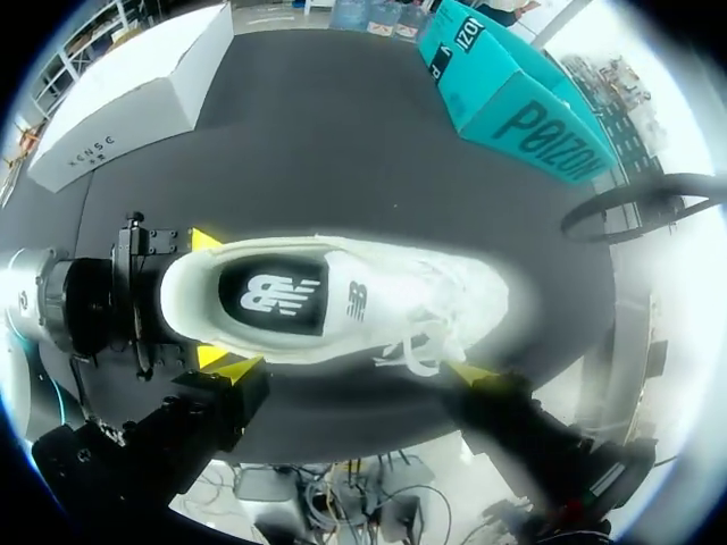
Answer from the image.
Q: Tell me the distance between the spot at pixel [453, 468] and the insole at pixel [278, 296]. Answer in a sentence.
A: The straight-line distance between the spot at pixel [453, 468] and the insole at pixel [278, 296] is 150.6 centimetres.
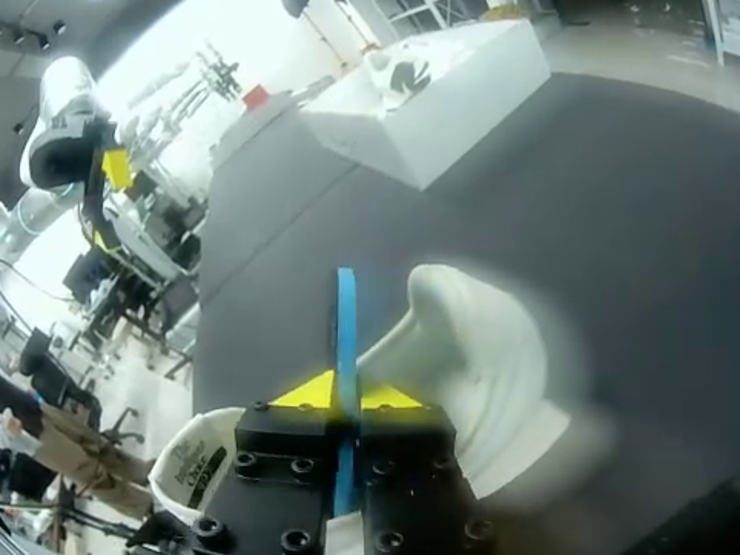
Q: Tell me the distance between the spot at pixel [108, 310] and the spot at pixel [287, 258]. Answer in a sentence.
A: The straight-line distance between the spot at pixel [108, 310] and the spot at pixel [287, 258] is 182.3 centimetres.
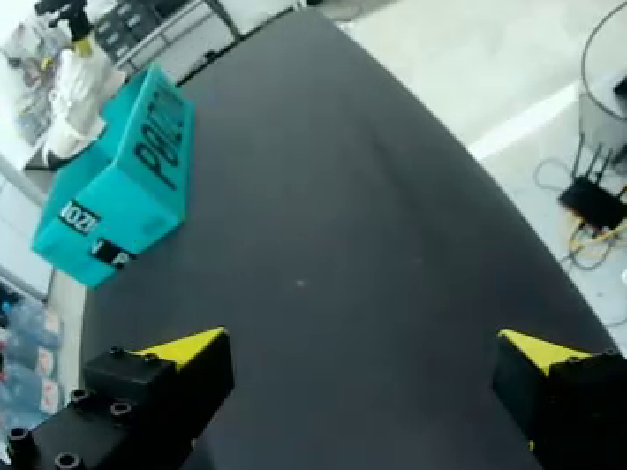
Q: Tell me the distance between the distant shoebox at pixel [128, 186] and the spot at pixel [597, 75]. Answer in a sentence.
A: The straight-line distance between the distant shoebox at pixel [128, 186] and the spot at pixel [597, 75] is 174.2 centimetres.
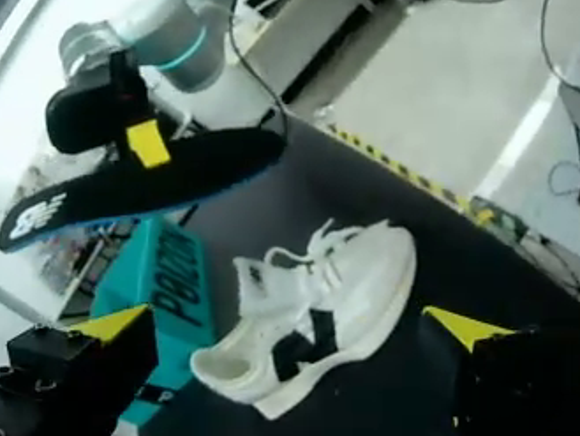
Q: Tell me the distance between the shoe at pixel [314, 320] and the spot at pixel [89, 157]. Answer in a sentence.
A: The straight-line distance between the shoe at pixel [314, 320] and the spot at pixel [89, 157] is 298.8 centimetres.
